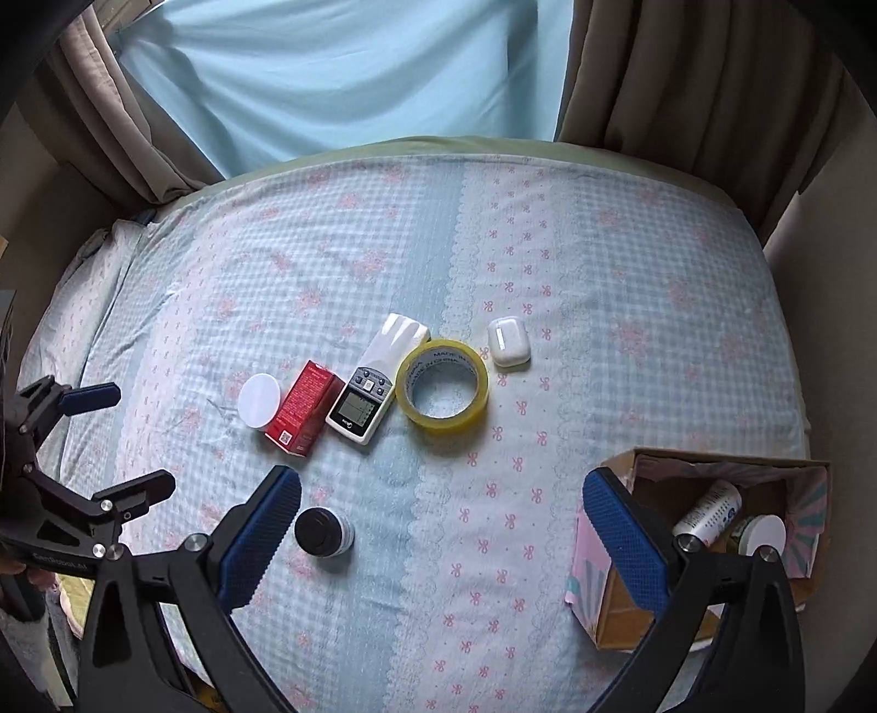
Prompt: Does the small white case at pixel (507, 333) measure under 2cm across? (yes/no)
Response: no

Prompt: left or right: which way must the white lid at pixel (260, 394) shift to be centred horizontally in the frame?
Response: right

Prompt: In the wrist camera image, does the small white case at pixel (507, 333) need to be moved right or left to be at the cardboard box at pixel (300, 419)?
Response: left

